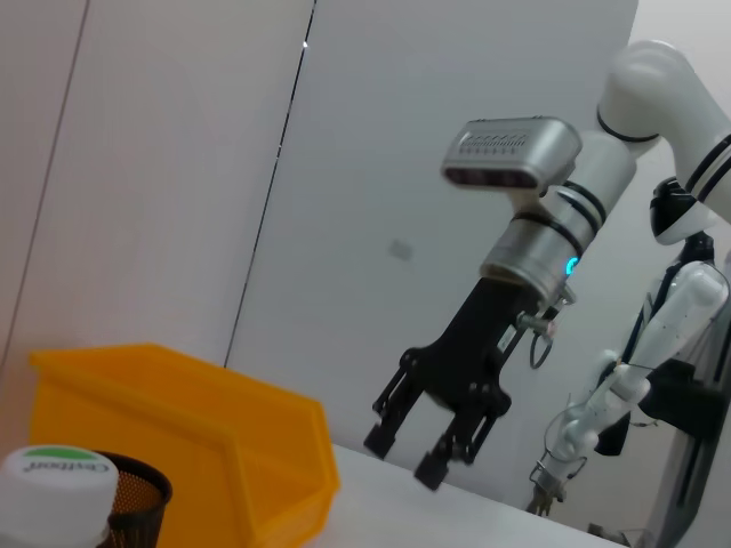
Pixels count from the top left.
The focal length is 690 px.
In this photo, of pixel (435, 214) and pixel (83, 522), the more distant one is pixel (435, 214).
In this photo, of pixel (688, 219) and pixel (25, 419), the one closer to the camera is pixel (25, 419).
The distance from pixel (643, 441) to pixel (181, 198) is 2.081 metres.
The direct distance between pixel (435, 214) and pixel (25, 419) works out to 0.523 metres.
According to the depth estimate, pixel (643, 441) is 2.365 metres from the camera.
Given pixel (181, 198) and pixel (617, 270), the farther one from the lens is pixel (617, 270).
